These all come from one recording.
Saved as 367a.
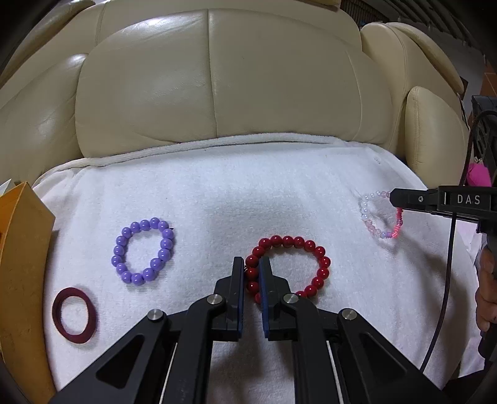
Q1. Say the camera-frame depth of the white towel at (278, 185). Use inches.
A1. 7.8

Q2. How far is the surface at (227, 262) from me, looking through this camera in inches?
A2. 5.4

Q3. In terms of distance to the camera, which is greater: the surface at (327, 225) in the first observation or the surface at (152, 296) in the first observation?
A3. surface at (327, 225) in the first observation

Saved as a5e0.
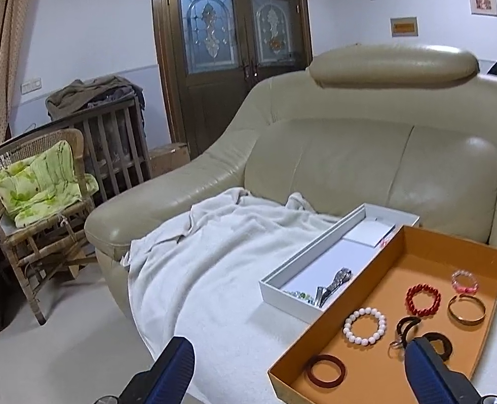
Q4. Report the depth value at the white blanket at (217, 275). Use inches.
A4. 22.9

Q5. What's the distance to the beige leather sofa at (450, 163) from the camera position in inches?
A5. 23.2

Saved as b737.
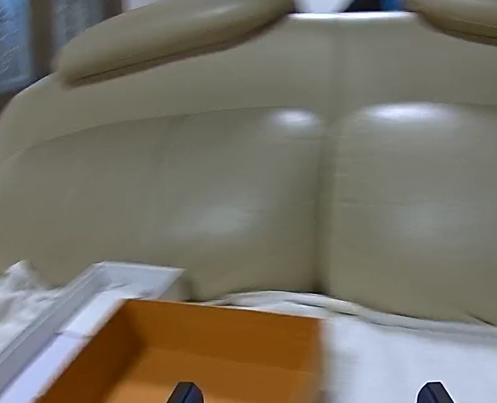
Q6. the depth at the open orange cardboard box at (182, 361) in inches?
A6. 13.2

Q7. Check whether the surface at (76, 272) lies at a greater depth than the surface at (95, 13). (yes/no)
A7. No.

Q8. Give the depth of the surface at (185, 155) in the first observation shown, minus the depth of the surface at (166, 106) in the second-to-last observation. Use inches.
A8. -101.9

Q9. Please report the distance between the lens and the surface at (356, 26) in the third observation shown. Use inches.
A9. 22.4

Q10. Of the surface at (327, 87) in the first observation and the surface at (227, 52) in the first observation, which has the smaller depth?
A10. surface at (227, 52) in the first observation

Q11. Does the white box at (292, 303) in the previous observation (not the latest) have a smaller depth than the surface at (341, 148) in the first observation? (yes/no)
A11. No.

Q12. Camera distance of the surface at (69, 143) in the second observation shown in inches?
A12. 56.8

